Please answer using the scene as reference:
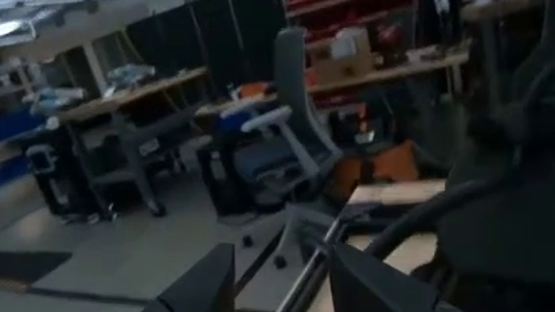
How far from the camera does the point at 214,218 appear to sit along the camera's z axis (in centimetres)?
316.7

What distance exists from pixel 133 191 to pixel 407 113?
8.209 ft

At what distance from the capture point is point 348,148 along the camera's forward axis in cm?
245.5

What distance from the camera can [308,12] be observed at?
3.509m

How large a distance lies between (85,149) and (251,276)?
6.690 feet

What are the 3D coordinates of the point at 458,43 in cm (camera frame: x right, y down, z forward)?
(108.3, -66.8, 271.9)

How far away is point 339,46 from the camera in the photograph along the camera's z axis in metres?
2.639

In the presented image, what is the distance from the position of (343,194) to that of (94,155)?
2.228m

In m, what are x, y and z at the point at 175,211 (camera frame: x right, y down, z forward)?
(-0.837, 0.457, 3.498)

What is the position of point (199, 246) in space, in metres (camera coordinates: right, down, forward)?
(-0.508, 0.589, 2.770)

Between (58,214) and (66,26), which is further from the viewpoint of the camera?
(66,26)

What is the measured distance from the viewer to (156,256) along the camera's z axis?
9.152 feet

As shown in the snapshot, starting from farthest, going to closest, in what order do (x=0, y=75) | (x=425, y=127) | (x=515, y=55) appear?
(x=0, y=75)
(x=425, y=127)
(x=515, y=55)

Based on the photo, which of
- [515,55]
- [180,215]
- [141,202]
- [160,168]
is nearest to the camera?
[515,55]

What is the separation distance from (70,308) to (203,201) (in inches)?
56.02

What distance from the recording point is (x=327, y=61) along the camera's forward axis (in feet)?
8.802

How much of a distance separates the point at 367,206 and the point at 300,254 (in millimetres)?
1713

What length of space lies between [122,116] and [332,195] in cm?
190.5

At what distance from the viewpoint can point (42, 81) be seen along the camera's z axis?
5279 mm

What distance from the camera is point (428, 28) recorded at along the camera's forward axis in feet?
10.110

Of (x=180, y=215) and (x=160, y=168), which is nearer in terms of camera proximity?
(x=180, y=215)

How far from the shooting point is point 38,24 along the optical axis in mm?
5400

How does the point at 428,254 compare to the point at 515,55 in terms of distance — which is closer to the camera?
the point at 428,254
